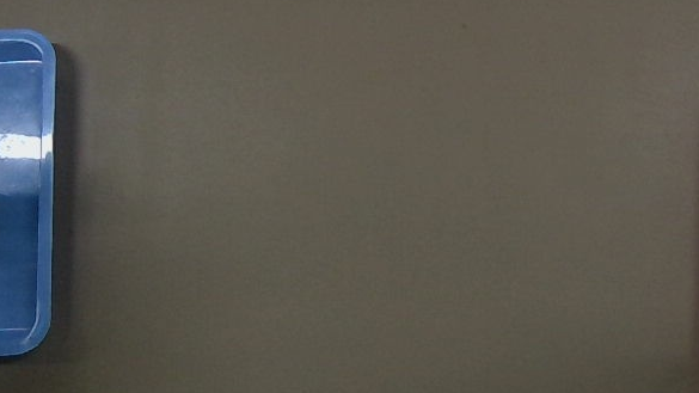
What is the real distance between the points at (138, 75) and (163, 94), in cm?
3.3
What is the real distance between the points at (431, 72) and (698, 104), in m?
0.29
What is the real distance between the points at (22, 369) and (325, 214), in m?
0.35
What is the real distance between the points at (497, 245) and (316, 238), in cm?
18.9
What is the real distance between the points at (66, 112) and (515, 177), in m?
0.47
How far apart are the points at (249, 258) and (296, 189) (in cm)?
8.7
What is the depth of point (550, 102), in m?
0.87
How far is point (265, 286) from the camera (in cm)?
84.7
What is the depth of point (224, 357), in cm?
84.2
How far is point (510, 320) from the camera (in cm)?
84.5
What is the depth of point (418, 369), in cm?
84.1
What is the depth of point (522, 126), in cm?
86.8
